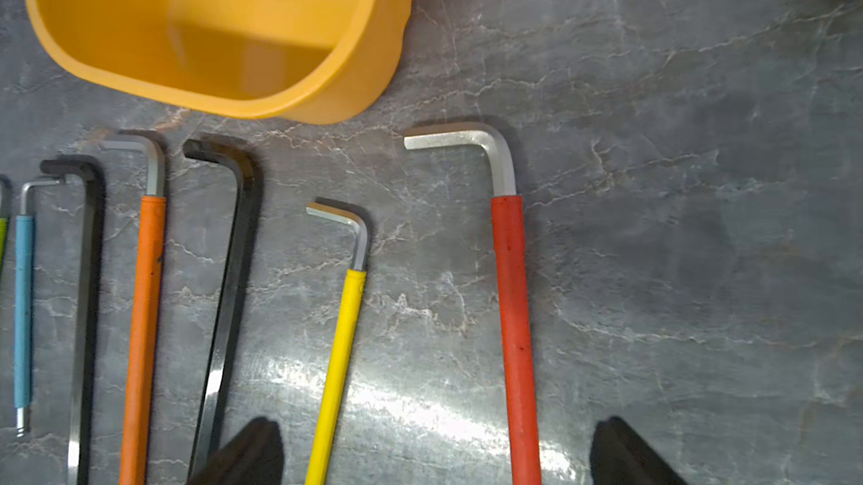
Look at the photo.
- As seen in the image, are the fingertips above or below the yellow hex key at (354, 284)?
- below
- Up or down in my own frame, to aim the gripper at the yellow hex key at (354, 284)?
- down
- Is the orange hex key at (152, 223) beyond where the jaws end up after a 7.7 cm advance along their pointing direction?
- yes
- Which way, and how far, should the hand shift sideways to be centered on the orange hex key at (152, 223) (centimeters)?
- left by 15.4 cm
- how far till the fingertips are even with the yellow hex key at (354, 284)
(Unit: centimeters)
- approx. 10.2 cm
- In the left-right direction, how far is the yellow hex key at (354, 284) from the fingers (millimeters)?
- left by 38 mm
